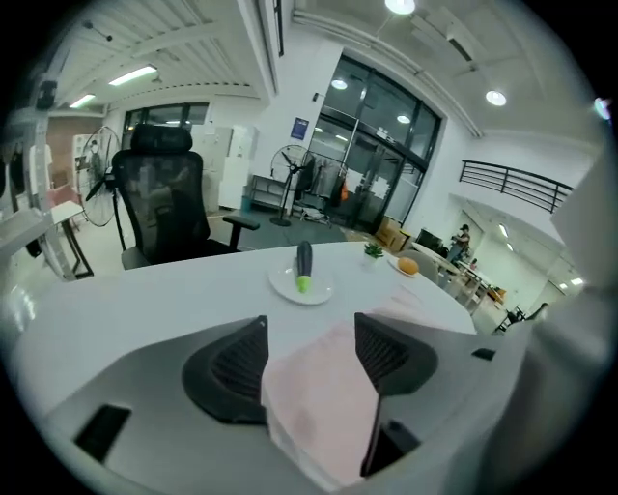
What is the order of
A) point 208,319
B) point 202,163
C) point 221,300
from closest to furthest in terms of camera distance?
point 208,319 → point 221,300 → point 202,163

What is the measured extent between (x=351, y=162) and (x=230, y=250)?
3.420 m

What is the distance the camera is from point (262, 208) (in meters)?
3.047

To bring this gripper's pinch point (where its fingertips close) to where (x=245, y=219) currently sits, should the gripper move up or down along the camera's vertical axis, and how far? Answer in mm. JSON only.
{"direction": "up", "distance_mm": 209}

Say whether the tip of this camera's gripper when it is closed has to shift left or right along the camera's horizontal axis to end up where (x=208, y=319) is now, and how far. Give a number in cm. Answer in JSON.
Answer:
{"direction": "left", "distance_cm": 16.2}

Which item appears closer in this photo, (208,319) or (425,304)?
(208,319)

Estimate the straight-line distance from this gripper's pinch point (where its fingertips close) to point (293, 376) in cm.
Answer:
13.1

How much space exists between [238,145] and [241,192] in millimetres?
909

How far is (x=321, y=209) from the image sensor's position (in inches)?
140.46

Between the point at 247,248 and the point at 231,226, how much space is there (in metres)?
0.716

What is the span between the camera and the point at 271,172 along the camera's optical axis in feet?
9.029

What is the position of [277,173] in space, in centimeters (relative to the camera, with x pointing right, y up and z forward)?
(-62.5, 147.9, 273.7)

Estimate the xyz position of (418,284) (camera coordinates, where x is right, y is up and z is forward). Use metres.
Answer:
(0.445, -0.155, 0.499)

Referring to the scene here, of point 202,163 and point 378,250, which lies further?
point 202,163

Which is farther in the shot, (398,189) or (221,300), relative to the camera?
(398,189)

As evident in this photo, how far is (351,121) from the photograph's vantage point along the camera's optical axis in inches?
104.74

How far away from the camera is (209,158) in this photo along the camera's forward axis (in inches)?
85.79

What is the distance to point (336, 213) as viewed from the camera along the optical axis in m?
3.655

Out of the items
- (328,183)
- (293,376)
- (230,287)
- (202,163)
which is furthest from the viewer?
(328,183)

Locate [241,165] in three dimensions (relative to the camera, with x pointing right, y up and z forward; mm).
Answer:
(-1231, 1494, 2358)

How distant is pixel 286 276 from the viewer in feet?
1.058

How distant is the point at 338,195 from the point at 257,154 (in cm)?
196.2

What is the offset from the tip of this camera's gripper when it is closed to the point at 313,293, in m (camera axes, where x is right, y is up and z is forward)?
(0.002, -0.047, 0.192)

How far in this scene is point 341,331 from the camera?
0.242m

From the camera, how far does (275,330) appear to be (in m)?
0.211

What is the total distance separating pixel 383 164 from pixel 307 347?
4.250 meters

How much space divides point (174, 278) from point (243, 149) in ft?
9.695
